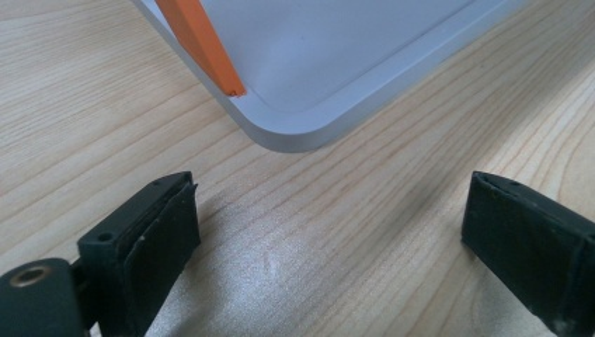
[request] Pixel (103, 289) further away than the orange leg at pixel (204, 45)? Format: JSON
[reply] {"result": false}
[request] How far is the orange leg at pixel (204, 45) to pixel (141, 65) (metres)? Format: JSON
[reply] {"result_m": 0.052}
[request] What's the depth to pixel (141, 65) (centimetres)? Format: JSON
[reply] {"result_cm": 13.4}
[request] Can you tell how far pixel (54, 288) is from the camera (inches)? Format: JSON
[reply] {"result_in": 2.0}
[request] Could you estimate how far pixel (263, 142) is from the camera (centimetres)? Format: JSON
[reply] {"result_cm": 11.2}
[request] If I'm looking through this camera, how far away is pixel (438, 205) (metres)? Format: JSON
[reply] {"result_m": 0.104}
